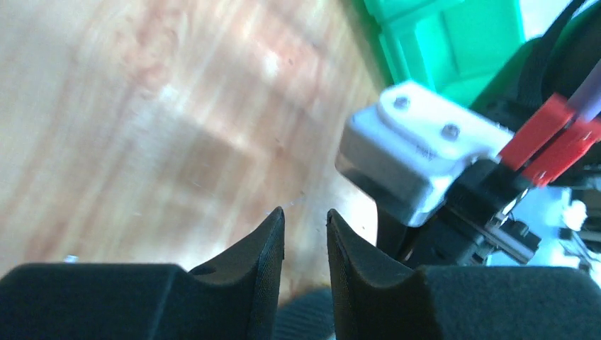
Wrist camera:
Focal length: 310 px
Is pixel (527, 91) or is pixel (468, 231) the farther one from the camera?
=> Pixel (527, 91).
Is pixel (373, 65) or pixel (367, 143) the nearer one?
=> Pixel (367, 143).
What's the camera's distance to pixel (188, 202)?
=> Roughly 19.3 centimeters.
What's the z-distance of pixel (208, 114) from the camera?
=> Roughly 20.1 centimeters.
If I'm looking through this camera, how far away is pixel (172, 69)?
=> Roughly 18.6 centimeters.
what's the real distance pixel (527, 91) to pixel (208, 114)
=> Roughly 18.7 centimeters.
